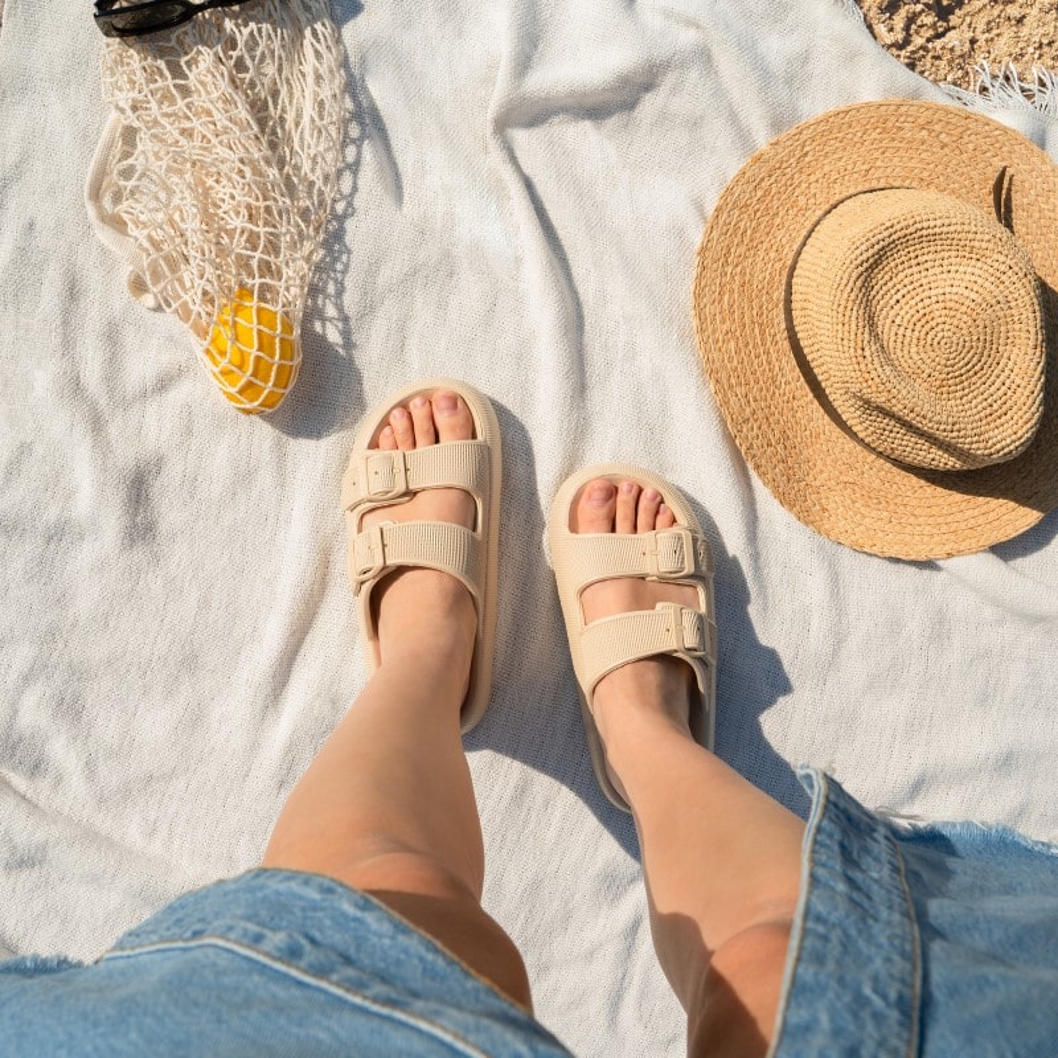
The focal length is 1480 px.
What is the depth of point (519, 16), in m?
1.045
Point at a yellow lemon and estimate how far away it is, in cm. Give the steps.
Location: (253, 353)
Edge pixels: (241, 287), (261, 411)
Apparent size = √((261 − 241)² + (411 − 287)²) = 126 px
Actual size ≈ 8.6 cm
Distance = focal length × actual size ÷ apparent size = 1480 × 8.6 ÷ 126 = 101.0 cm
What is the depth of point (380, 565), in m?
1.014
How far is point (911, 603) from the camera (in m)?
1.067
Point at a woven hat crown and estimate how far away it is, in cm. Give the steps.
Location: (922, 328)
Edge pixels: (845, 199), (1001, 460)
Apparent size = √((1001 − 845)² + (460 − 199)²) = 304 px
Actual size ≈ 19.4 cm
Distance = focal length × actual size ÷ apparent size = 1480 × 19.4 ÷ 304 = 94.4 cm
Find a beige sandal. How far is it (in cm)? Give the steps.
Location: (429, 537)
Edge pixels: (410, 386), (463, 730)
Apparent size = √((463 − 410)² + (730 − 386)²) = 348 px
Actual size ≈ 24.2 cm
Distance = focal length × actual size ÷ apparent size = 1480 × 24.2 ÷ 348 = 102.9 cm
